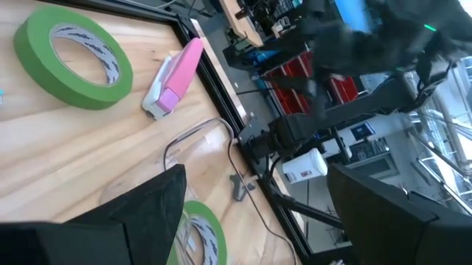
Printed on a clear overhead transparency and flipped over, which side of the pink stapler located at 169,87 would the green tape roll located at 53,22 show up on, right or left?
right
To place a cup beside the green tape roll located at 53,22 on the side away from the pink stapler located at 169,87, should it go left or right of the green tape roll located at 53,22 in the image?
left
